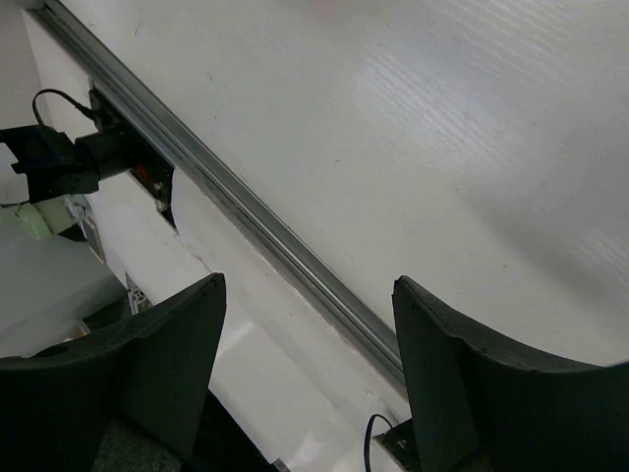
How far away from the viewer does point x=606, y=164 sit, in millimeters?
190 millimeters
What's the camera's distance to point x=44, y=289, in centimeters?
254.2 centimeters
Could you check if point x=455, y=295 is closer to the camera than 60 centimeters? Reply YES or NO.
YES
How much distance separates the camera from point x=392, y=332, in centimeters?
36.4 centimeters
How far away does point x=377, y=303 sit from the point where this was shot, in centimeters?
35.7 centimeters
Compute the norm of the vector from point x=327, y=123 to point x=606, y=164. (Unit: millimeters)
183 millimeters
